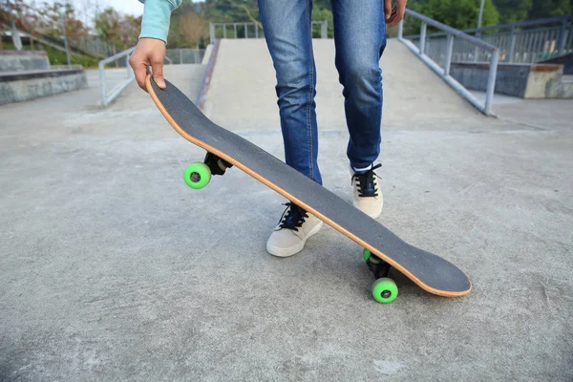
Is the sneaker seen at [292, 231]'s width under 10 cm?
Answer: Yep
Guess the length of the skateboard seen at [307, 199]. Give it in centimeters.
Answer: 82.9 cm
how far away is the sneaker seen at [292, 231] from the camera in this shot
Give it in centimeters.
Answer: 131.9 cm
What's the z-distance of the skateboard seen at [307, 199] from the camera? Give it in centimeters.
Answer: 113.1 cm
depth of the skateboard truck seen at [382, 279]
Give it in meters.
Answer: 1.132 m
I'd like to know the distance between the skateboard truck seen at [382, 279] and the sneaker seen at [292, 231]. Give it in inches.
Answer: 11.2 in
